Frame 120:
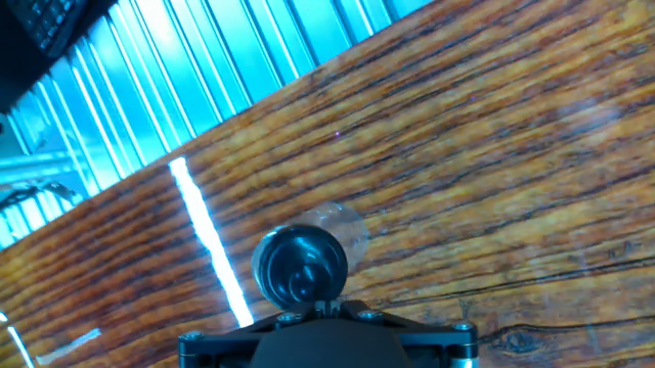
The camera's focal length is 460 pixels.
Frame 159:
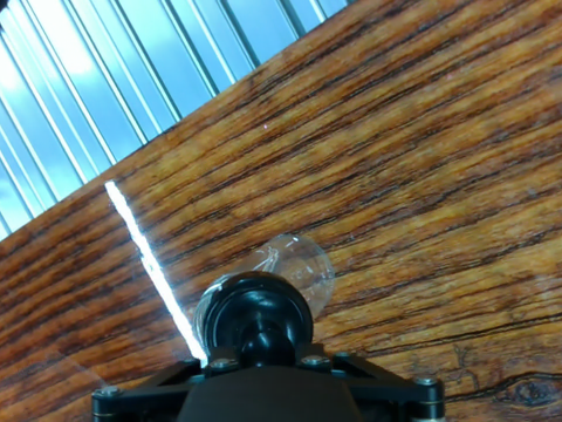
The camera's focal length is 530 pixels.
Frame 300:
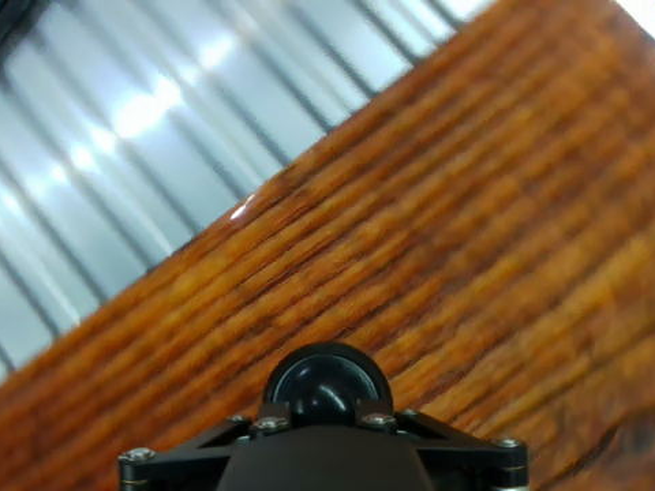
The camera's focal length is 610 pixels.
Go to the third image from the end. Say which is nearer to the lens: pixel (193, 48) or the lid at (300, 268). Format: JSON {"result": "lid at (300, 268)"}
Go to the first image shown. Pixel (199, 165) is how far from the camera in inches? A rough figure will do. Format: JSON {"result_in": 19}
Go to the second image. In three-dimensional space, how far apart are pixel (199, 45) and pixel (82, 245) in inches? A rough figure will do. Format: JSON {"result_in": 9}
